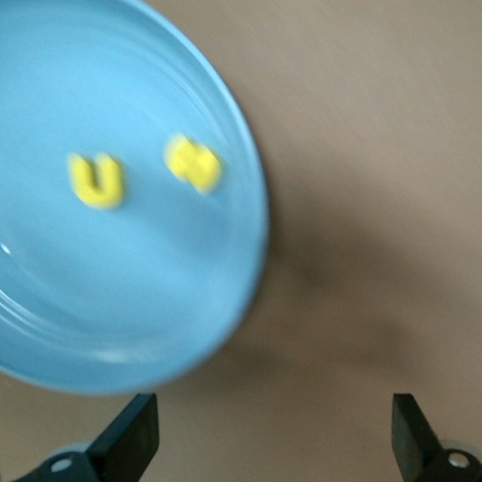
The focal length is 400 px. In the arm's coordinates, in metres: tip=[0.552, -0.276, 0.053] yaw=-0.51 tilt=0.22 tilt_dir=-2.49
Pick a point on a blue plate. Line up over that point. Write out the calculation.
Blue plate: at (30, 298)
Going straight down, the gripper lands at: (291, 333)
Error right in the picture ≈ -0.143 m
Error up in the picture ≈ 0.023 m
Picture right, in the arm's axes = (cos(yaw), sin(yaw)) = (cos(-0.51), sin(-0.51)) = (0.873, -0.488)
Picture up, in the arm's axes = (-sin(yaw), cos(yaw)) = (0.488, 0.873)
Move = error right · picture right + error up · picture up = -0.143 · (0.873, -0.488) + 0.023 · (0.488, 0.873) = (-0.114, 0.090) m
New position = tip + move = (0.552, -0.276) + (-0.114, 0.090) = (0.438, -0.186) m
Length of the move = √((-0.114)² + 0.090²) = 0.145 m
Lined up already (within 0.02 m)? 0.145 ≥ 0.02, so no
